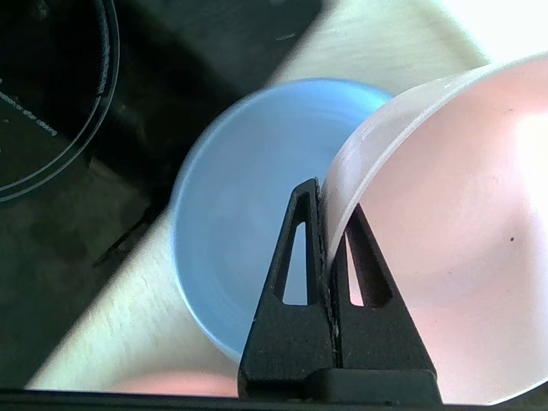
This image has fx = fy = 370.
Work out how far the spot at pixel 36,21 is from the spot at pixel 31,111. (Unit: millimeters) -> 48 mm
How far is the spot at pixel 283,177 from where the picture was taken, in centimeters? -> 24.1 cm
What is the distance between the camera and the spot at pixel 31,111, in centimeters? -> 20.9 cm
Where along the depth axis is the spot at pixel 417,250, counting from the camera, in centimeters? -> 16.6 cm
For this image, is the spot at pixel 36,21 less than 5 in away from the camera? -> no
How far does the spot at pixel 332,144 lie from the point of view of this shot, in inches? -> 9.7 in
